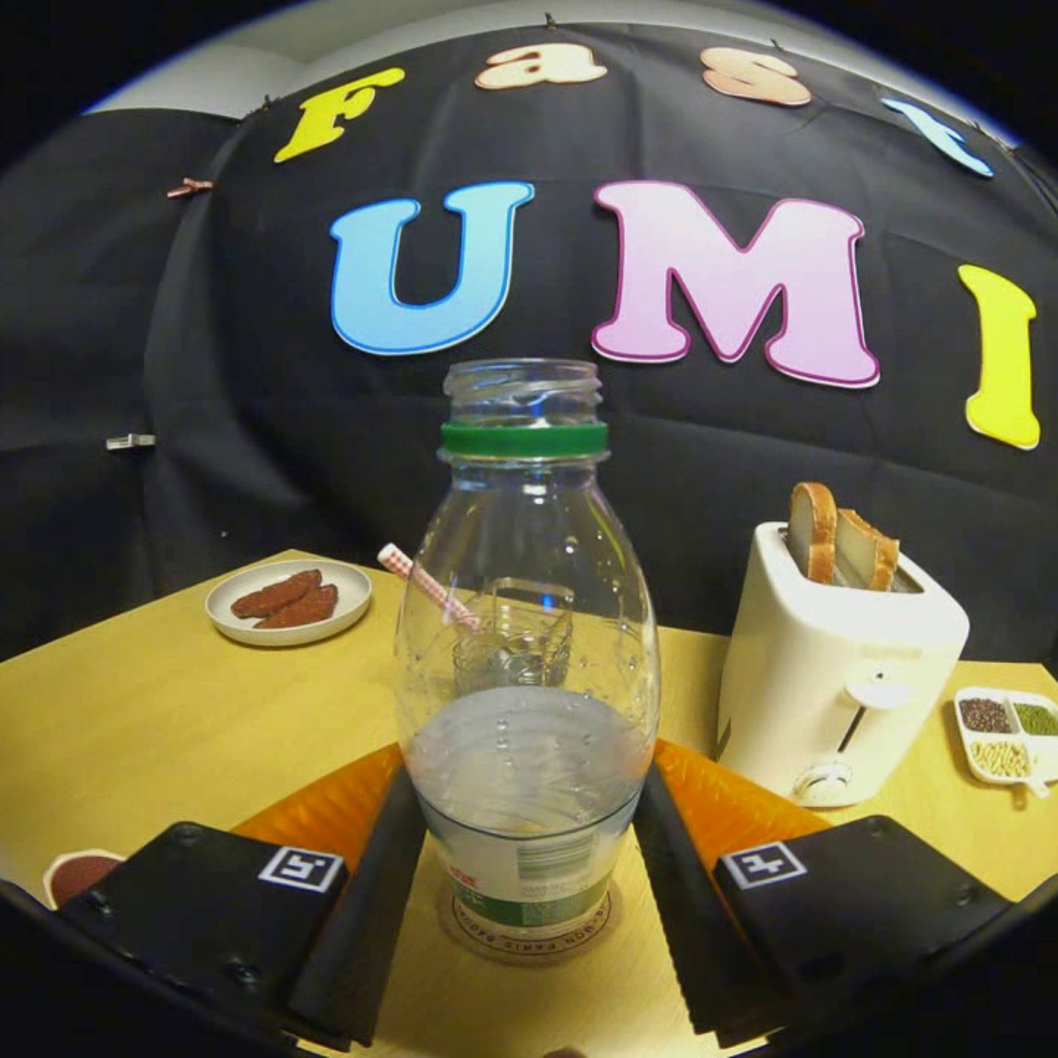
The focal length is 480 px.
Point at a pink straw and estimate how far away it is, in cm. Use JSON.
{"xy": [393, 556], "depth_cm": 27.7}
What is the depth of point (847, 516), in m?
0.30
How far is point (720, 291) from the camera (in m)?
0.44
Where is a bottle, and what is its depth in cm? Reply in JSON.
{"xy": [529, 651], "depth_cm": 8.6}
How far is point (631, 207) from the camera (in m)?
0.43
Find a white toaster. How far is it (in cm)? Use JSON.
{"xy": [844, 651], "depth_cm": 18.8}
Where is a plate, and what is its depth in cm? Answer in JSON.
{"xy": [243, 629], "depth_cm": 41.9}
